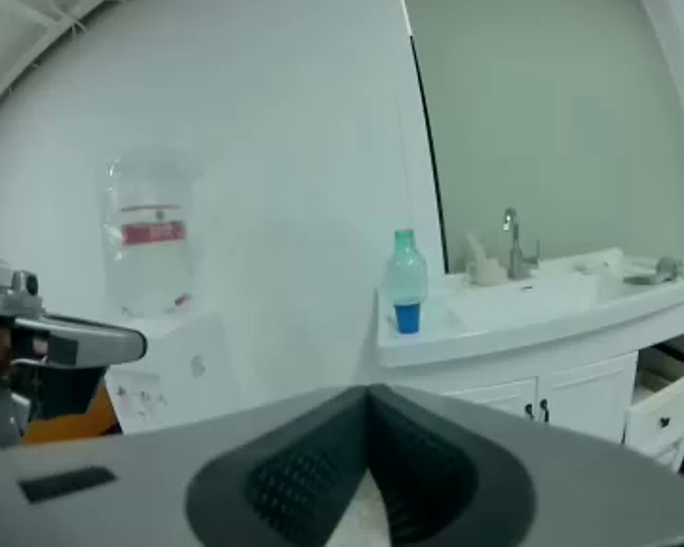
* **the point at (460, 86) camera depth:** 103 centimetres
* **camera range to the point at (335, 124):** 101 centimetres
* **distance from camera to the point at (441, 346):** 54 centimetres
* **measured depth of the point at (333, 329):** 113 centimetres
